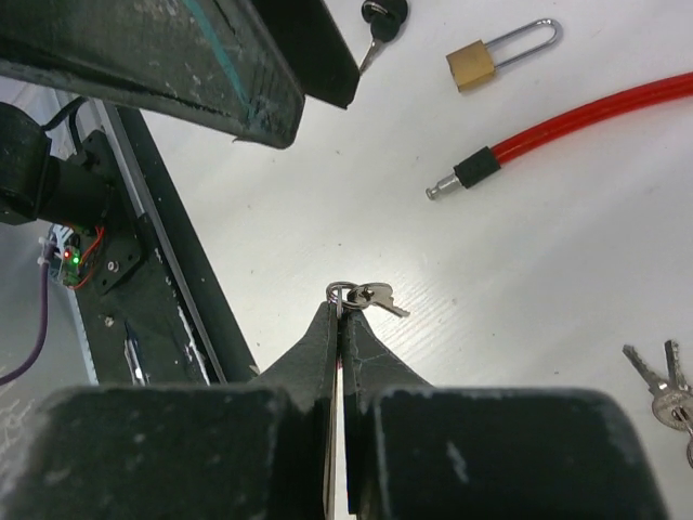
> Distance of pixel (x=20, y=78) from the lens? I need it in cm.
8.1
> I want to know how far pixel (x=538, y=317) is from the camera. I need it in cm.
24.5
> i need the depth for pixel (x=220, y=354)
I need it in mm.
348
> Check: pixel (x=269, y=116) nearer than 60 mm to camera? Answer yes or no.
no
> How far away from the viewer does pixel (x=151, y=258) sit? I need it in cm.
40.0
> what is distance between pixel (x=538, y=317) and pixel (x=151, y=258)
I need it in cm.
33.8
